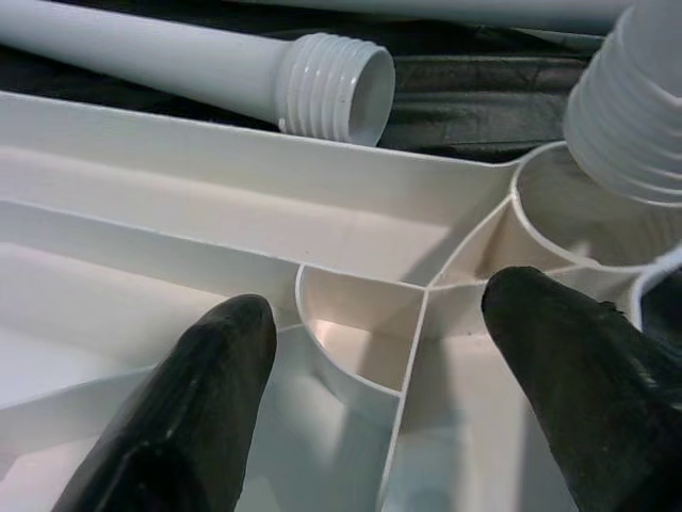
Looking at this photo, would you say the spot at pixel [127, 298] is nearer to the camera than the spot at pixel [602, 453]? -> no
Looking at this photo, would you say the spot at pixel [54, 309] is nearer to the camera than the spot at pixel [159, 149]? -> yes
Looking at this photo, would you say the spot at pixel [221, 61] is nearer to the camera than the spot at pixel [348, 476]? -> no
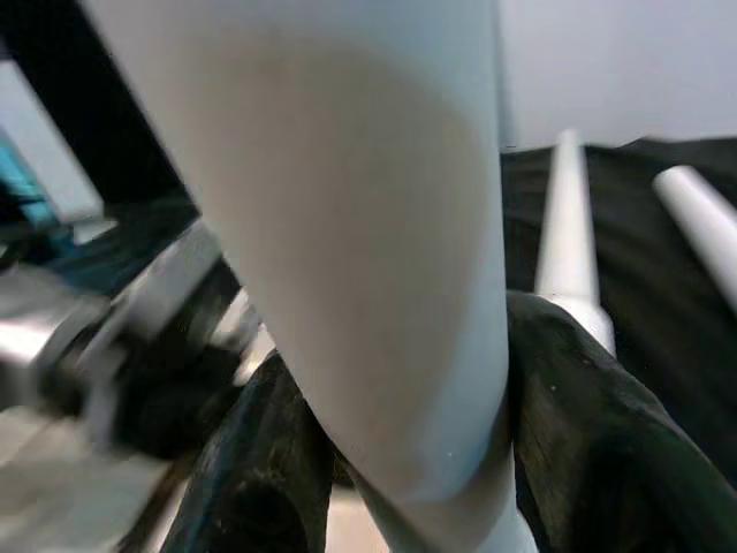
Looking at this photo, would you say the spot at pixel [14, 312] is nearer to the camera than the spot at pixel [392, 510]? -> no
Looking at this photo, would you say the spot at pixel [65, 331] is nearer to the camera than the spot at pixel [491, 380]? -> no
